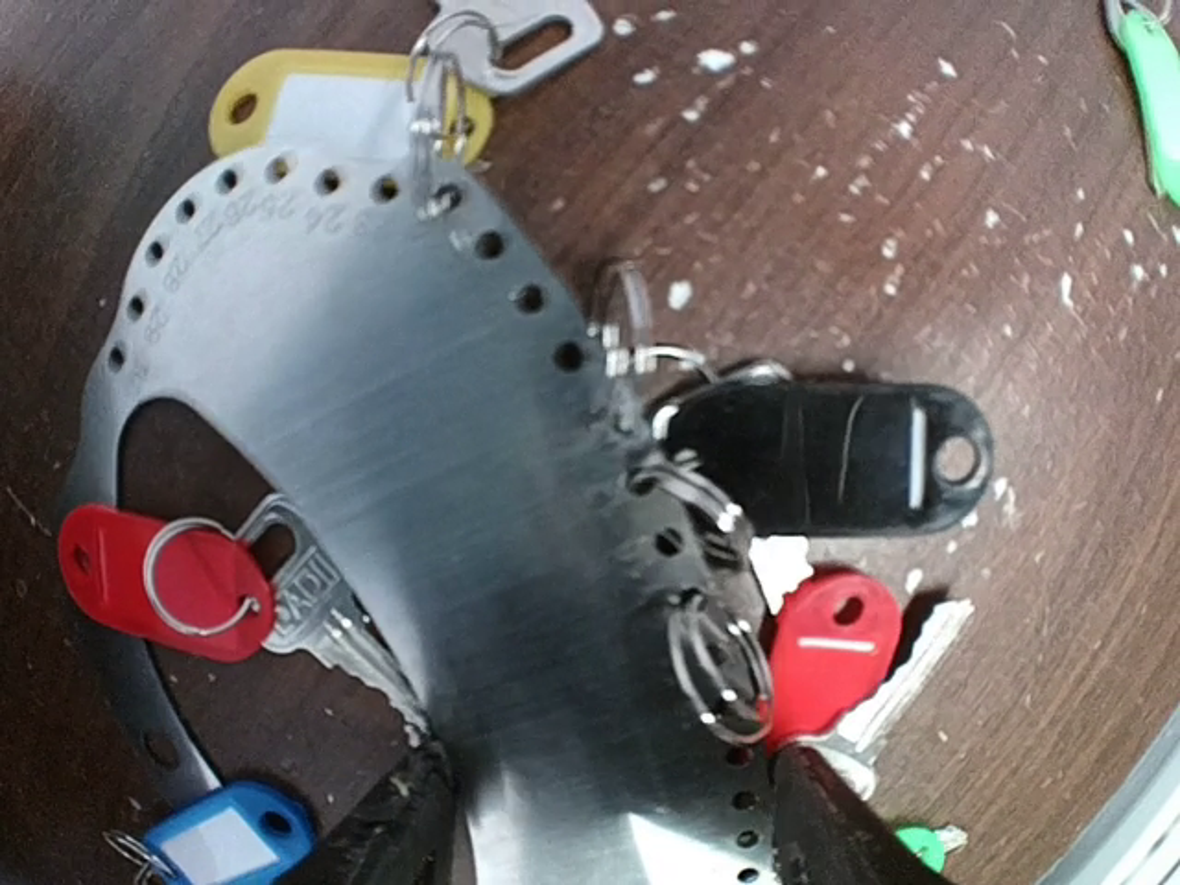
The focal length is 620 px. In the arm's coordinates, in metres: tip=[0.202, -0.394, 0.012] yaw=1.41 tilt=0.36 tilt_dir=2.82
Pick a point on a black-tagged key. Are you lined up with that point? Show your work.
Black-tagged key: at (830, 461)
Spot straight below the gripper: (613, 777)
Offset right in the picture ≈ 0.031 m
Offset up in the picture ≈ 0.053 m
Picture right, in the arm's axes = (cos(yaw), sin(yaw)) = (cos(1.41), sin(1.41)) = (0.160, 0.987)
Picture up, in the arm's axes = (-sin(yaw), cos(yaw)) = (-0.987, 0.160)
Move = offset right * picture right + offset up * picture up = 0.031 * (0.160, 0.987) + 0.053 * (-0.987, 0.160) = (-0.047, 0.039) m
New position = tip + move = (0.202, -0.394) + (-0.047, 0.039) = (0.155, -0.355) m
Distance to move = sqrt((-0.047)^2 + 0.039^2) = 0.061 m
Lined up (within 0.02 m)? 0.061 >= 0.02, so no
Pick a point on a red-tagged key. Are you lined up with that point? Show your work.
Red-tagged key: at (830, 646)
Spot straight below the gripper: (613, 777)
Offset right in the picture ≈ 0.035 m
Offset up in the picture ≈ 0.022 m
Picture right, in the arm's axes = (cos(yaw), sin(yaw)) = (cos(1.41), sin(1.41)) = (0.160, 0.987)
Picture up, in the arm's axes = (-sin(yaw), cos(yaw)) = (-0.987, 0.160)
Move = offset right * picture right + offset up * picture up = 0.035 * (0.160, 0.987) + 0.022 * (-0.987, 0.160) = (-0.016, 0.038) m
New position = tip + move = (0.202, -0.394) + (-0.016, 0.038) = (0.186, -0.356) m
Distance to move = sqrt((-0.016)^2 + 0.038^2) = 0.041 m
Lined up (within 0.02 m)? 0.041 >= 0.02, so no
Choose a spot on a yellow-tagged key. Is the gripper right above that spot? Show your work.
Yellow-tagged key: at (332, 102)
Spot straight below the gripper: (613, 777)
Offset right in the picture ≈ -0.042 m
Offset up in the picture ≈ 0.109 m
Picture right, in the arm's axes = (cos(yaw), sin(yaw)) = (cos(1.41), sin(1.41)) = (0.160, 0.987)
Picture up, in the arm's axes = (-sin(yaw), cos(yaw)) = (-0.987, 0.160)
Move = offset right * picture right + offset up * picture up = -0.042 * (0.160, 0.987) + 0.109 * (-0.987, 0.160) = (-0.114, -0.024) m
New position = tip + move = (0.202, -0.394) + (-0.114, -0.024) = (0.088, -0.418) m
Distance to move = sqrt((-0.114)^2 + (-0.024)^2) = 0.116 m
Lined up (within 0.02 m)? 0.116 >= 0.02, so no
